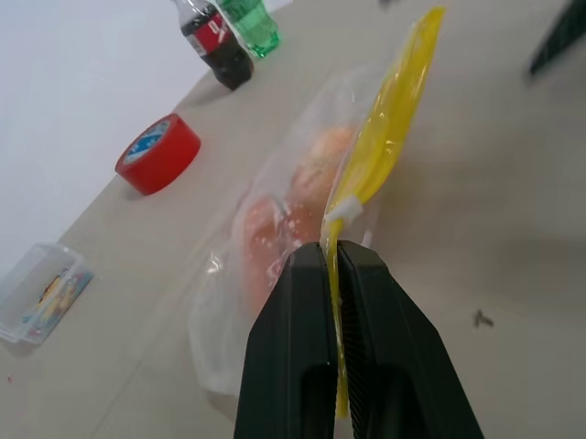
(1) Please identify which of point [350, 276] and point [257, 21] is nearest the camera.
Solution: point [350, 276]
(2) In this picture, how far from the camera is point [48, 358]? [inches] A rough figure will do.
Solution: 13 inches
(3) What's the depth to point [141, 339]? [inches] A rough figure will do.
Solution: 10 inches
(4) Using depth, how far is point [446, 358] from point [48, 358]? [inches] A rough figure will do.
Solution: 15 inches
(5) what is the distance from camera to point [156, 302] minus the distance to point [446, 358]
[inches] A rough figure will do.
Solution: 9 inches
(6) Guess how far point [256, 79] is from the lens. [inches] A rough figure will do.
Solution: 20 inches
